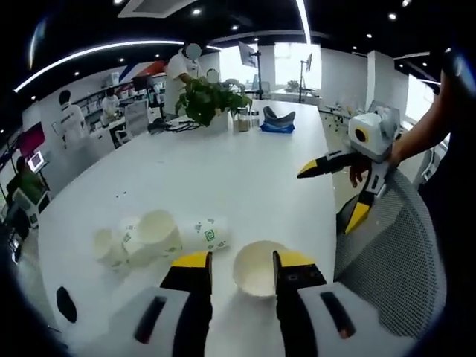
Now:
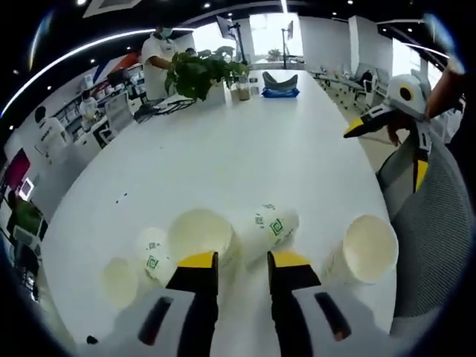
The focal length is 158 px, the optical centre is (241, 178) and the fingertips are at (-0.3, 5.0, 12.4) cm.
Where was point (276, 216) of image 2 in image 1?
[211, 227]
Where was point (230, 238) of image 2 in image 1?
[172, 231]
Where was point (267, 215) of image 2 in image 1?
[205, 225]
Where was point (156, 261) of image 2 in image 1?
[129, 237]
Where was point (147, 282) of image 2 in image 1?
[120, 251]
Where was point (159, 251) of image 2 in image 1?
[133, 231]
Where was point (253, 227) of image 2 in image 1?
[192, 230]
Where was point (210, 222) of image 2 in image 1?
[164, 220]
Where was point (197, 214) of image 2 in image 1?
[160, 214]
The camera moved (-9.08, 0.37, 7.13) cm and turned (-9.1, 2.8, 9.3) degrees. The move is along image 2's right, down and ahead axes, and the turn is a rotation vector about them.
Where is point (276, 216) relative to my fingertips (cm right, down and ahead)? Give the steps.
In image 1: (211, 227)
Lens distortion: small
Corrected for the turn = (211, 227) rotated by (9.1, -2.8, -9.3) degrees = (210, 206)
Parallax in x = 210 - 276 = -66 px
Pixels from centre = 210 - 241 = -31 px
Depth = (focal length * move right - pixels from centre * move ahead) / parallax = (158 * (-9.08) - (-31) * 7.13) / (-66) = (-1434.64 - (-221.03)) / (-66) = -1213.61 / (-66) = 18.4 cm
Right of the camera: about 4.2 cm
Down from the camera: about 4.6 cm
Offset = (right, down, depth) - fingertips = (4.2, 4.6, 18.4) - (-0.3, 5.0, 12.4) = (4.5, -0.4, 6.0) cm
Is that point where the fingertips would close? no
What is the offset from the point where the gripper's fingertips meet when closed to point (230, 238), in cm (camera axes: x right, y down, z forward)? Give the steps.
In image 1: (172, 231)
Lens distortion: too large to triangulate
Depth: about 14.6 cm
Right of the camera: about -1.1 cm
Down from the camera: about 5.9 cm
Offset = (right, down, depth) - fingertips = (-1.1, 5.9, 14.6) - (-0.3, 5.0, 12.4) = (-0.8, 0.9, 2.2) cm
Is that point where the fingertips would close? no
